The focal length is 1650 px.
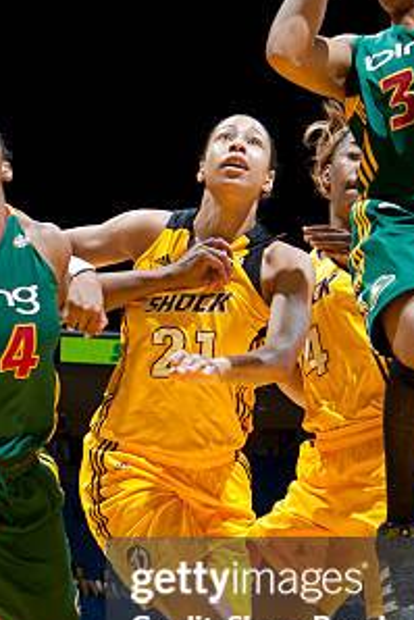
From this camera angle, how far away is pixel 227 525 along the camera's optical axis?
5302mm

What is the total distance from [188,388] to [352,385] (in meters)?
0.68

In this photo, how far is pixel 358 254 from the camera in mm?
4446

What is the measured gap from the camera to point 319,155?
246 inches

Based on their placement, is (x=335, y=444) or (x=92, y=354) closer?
(x=335, y=444)

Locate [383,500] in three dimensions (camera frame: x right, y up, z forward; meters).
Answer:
(0.60, -0.65, 5.59)

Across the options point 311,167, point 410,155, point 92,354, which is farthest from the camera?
point 92,354

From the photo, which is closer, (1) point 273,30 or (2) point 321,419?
(1) point 273,30

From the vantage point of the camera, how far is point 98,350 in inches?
863

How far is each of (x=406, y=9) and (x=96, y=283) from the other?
3.89 feet

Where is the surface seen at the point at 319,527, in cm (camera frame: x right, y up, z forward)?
(38, -74, 562)

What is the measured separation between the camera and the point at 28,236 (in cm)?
476

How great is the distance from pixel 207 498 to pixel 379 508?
0.65 m

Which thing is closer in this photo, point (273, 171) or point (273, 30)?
point (273, 30)

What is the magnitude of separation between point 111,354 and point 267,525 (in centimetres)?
1624

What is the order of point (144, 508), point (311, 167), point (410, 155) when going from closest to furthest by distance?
point (410, 155) < point (144, 508) < point (311, 167)

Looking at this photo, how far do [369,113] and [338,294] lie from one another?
143 centimetres

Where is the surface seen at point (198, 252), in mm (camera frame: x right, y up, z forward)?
(-25, 174, 5060)

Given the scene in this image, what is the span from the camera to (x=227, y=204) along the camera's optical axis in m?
5.50

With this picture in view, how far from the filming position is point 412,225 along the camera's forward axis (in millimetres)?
4336

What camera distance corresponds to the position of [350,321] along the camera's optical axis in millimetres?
5837

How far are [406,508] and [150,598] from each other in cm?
135

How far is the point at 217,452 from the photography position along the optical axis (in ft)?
17.5
